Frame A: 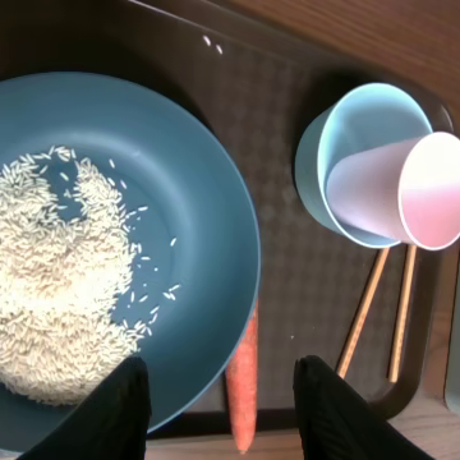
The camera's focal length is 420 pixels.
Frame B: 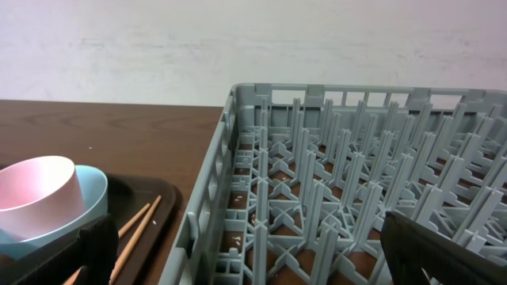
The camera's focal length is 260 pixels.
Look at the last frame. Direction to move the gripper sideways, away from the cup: right.
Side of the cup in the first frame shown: right.
